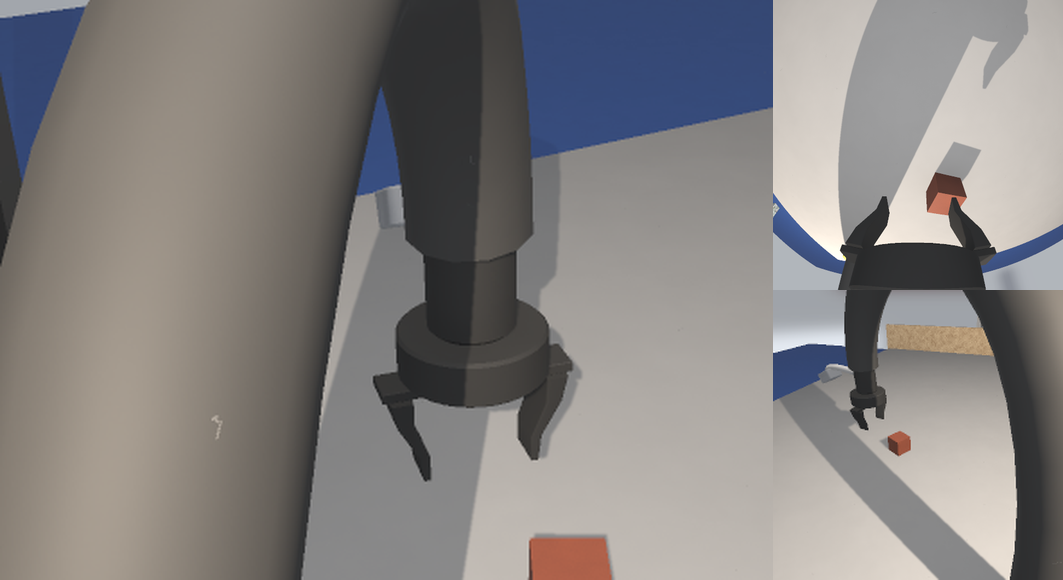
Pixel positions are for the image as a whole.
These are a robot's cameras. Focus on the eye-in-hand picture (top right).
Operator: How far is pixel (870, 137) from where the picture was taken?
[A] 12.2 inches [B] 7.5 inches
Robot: B
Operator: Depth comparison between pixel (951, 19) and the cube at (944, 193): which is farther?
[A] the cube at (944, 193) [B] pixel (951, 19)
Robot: A
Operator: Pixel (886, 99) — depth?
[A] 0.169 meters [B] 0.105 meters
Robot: A
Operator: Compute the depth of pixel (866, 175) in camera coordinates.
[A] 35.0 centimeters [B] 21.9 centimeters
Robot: B
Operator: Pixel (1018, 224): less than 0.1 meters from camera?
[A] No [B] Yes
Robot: A
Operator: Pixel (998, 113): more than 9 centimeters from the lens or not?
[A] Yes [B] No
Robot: A
